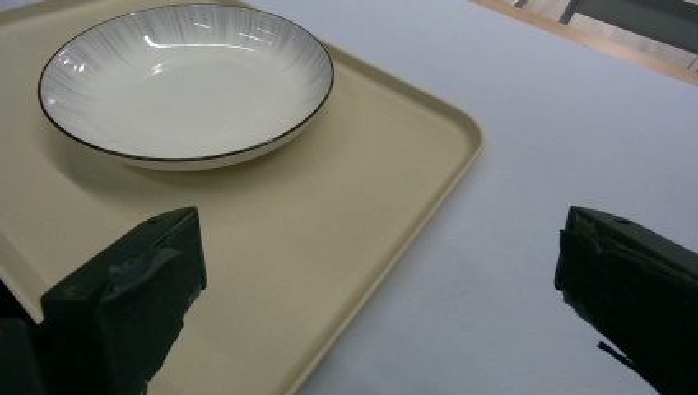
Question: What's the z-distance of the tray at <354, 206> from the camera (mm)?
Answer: 219 millimetres

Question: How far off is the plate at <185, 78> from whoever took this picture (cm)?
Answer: 27 centimetres

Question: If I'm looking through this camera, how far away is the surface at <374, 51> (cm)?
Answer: 34 centimetres

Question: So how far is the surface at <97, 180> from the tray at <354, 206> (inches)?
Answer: 6 inches

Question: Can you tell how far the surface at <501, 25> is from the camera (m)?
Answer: 0.41 metres

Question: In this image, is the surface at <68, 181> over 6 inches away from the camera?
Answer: Yes

